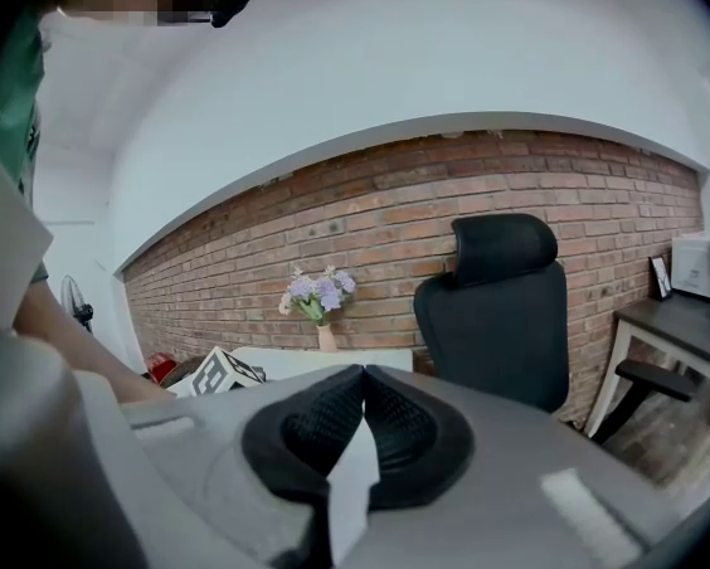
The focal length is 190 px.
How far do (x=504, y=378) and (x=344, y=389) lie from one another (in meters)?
0.525

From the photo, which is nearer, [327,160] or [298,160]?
[298,160]

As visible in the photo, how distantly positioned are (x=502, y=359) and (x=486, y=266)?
24.9 centimetres

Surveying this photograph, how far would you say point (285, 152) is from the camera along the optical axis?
48.6 centimetres

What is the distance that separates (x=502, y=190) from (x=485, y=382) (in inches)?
22.12

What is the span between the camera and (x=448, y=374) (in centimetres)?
39.6

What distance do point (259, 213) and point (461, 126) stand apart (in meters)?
0.789

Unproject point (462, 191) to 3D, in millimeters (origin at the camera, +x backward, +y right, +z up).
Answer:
(-495, 333, 284)

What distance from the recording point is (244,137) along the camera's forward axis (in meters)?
0.521

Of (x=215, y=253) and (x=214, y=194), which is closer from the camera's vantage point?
(x=214, y=194)

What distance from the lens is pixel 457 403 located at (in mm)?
65

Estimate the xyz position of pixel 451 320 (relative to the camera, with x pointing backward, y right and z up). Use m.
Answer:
(-0.417, 0.227, -0.088)

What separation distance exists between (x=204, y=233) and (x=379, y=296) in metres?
0.953

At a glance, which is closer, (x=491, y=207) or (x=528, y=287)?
(x=528, y=287)

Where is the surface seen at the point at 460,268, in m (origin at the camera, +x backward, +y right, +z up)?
(-0.379, 0.230, 0.032)

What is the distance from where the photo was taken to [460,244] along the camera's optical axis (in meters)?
0.370

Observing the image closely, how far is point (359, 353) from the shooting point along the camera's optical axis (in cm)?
67.2

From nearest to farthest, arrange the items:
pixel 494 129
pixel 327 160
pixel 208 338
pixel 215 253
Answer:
pixel 494 129 < pixel 327 160 < pixel 215 253 < pixel 208 338

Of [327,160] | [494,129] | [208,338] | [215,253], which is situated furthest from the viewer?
[208,338]

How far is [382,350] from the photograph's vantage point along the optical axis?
2.168 ft

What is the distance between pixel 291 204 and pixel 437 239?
0.538m

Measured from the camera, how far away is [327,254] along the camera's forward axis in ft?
2.155

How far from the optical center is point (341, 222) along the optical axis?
2.042 ft
